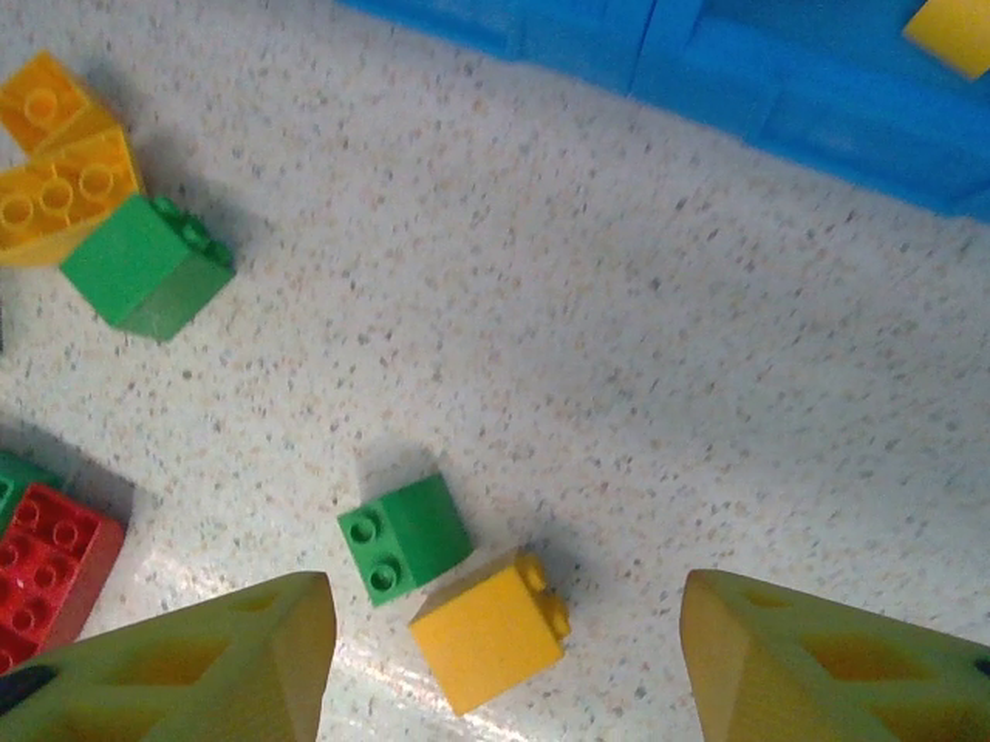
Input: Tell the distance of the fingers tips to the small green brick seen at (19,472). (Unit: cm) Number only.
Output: 21.8
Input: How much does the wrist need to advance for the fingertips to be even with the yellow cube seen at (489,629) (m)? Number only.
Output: 0.064
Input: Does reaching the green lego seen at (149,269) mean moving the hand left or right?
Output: left
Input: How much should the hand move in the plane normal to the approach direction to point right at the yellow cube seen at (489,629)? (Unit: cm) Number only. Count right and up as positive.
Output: (-0.4, -7.9)
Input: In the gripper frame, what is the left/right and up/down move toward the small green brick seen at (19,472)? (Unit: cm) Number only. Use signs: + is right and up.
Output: (-17.8, -5.7)
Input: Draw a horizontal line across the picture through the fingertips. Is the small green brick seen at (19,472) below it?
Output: no
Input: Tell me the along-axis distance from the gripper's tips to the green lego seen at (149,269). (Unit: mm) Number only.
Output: 131
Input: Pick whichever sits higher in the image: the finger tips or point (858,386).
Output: point (858,386)
